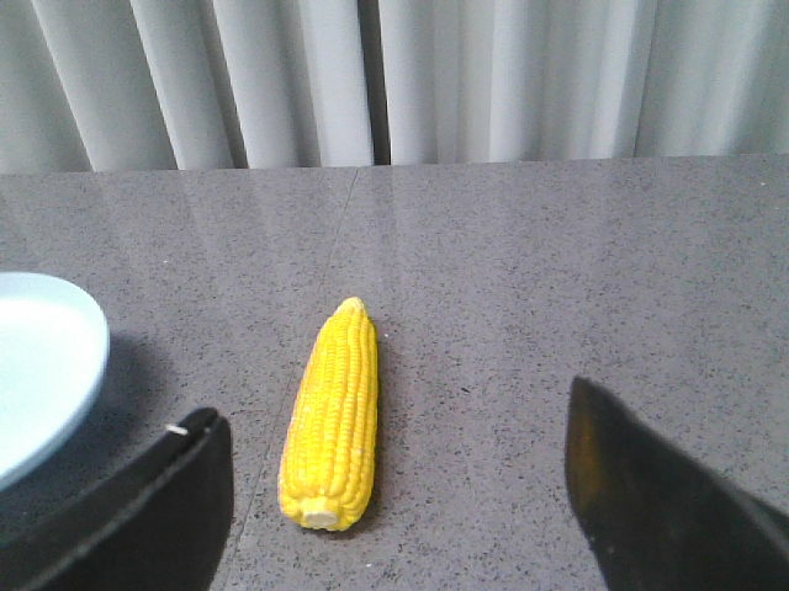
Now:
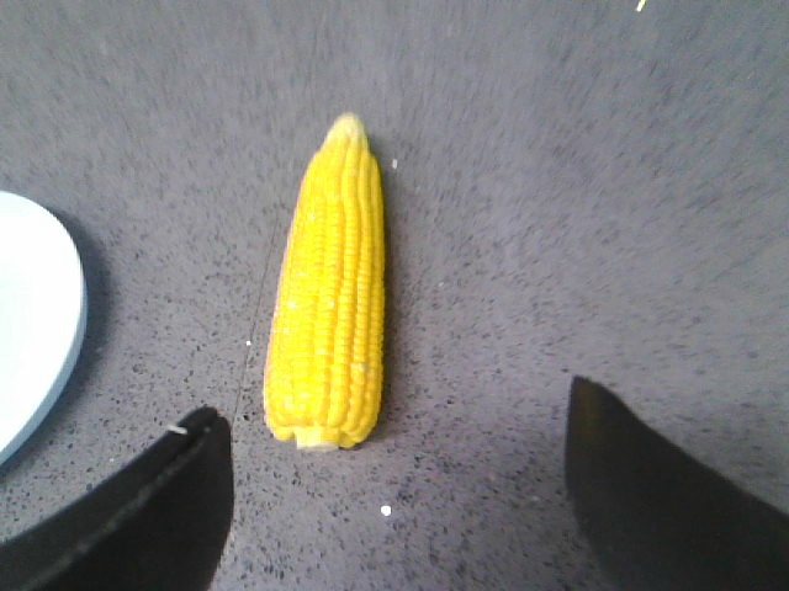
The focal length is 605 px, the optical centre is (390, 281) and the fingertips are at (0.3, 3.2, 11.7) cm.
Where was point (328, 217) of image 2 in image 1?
[337, 352]
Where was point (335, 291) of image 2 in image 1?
[341, 399]
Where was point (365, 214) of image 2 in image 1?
[365, 354]
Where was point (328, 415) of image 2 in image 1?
[331, 483]
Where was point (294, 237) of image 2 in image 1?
[310, 368]
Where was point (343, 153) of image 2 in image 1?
[349, 316]
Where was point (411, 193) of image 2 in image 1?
[398, 355]
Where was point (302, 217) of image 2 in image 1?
[317, 355]
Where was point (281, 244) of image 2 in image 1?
[295, 387]
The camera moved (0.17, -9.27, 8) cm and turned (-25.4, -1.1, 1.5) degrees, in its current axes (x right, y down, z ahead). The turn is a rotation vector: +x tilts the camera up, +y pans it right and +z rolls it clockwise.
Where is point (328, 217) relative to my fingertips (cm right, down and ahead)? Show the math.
Match in image 1: (337, 352)
Lens distortion: small
Without the rotation = (337, 352) rotated by (25.4, 1.1, -1.5) degrees = (345, 78)
Disparity in y = 78 - 217 = -139 px
Pixels from centre = 78 - 281 = -203 px
Depth = (focal length · move down - pixels from centre · move ahead) / disparity = (605 · (-9.27) - (-203) · 8) / (-139) = (-5608.35 - (-1624)) / (-139) = -3984.35 / (-139) = 28.7 cm
Right of the camera = (x - centre x) · depth / focal length = (328 - 390) · 28.7 / 605 = -2.9 cm
Down from the camera = (y - centre y) · depth / focal length = (217 - 281) · 28.7 / 605 = -3.0 cm
Offset = (right, down, depth) - fingertips = (-2.9, -3.0, 28.7) - (0.3, 3.2, 11.7) = (-3.2, -6.2, 17.0) cm
If I closed now, would that point be between the fingertips? no
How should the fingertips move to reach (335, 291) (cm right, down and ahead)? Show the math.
Match in image 1: (341, 399)
Lens distortion: small
Without the rotation = (341, 399) rotated by (25.4, 1.1, -1.5) degrees = (352, 127)
Disparity in y = 127 - 291 = -164 px
Pixels from centre = 127 - 281 = -154 px
Depth = (focal length · move down - pixels from centre · move ahead) / disparity = (605 · (-9.27) - (-154) · 8) / (-164) = (-5608.35 - (-1232)) / (-164) = -4376.35 / (-164) = 26.7 cm
Right of the camera = (x - centre x) · depth / focal length = (335 - 390) · 26.7 / 605 = -2.4 cm
Down from the camera = (y - centre y) · depth / focal length = (291 - 281) · 26.7 / 605 = 0.4 cm
Offset = (right, down, depth) - fingertips = (-2.4, 0.4, 26.7) - (0.3, 3.2, 11.7) = (-2.7, -2.8, 15.0) cm
If I closed now, would that point be between the fingertips? no
